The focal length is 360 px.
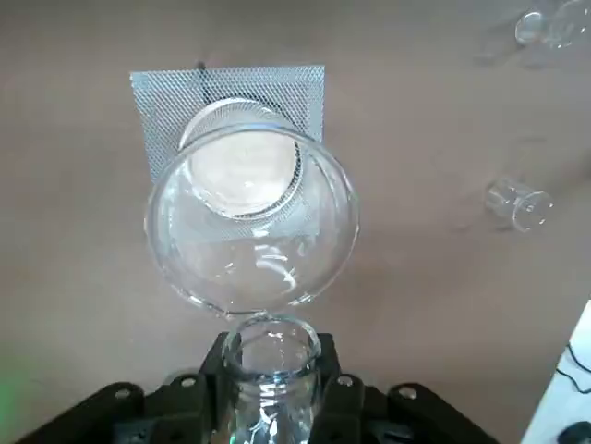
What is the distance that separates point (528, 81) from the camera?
1.332 ft

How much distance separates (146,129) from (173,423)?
0.669ft

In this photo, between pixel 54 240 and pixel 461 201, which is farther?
pixel 461 201

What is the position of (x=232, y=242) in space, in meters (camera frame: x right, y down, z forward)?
(-0.050, 0.015, 0.275)

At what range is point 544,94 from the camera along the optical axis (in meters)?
0.416

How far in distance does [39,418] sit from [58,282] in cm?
23.6

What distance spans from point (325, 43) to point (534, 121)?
27.4cm

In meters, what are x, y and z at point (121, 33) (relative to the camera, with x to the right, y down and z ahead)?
(-0.159, -0.172, 0.322)

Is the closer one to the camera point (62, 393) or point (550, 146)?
point (550, 146)

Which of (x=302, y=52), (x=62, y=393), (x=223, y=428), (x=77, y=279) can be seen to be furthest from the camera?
(x=62, y=393)

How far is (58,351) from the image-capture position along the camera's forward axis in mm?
458

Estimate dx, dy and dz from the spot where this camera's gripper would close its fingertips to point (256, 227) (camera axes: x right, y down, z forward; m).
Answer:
(-0.023, -0.052, 0.123)

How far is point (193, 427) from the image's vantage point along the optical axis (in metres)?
0.080

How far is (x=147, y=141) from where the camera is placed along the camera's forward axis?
242mm

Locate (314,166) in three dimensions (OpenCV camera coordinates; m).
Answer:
(0.013, -0.043, 0.266)

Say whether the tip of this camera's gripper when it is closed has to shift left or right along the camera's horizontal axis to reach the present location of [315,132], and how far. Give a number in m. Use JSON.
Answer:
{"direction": "right", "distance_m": 0.022}

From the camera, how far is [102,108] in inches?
13.63

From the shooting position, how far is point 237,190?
0.261m

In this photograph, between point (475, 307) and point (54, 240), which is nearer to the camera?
point (54, 240)

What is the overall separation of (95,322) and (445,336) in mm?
507

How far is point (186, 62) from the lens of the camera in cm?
34.1

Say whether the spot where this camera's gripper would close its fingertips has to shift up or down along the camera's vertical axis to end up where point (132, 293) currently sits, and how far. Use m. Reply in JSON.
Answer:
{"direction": "down", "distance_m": 0.032}

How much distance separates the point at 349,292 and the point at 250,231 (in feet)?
0.843

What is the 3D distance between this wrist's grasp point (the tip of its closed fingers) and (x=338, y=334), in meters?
0.391

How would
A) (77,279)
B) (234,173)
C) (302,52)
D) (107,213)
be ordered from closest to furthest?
(234,173)
(302,52)
(107,213)
(77,279)

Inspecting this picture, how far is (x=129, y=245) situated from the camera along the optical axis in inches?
16.21

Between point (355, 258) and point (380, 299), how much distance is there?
0.084 metres
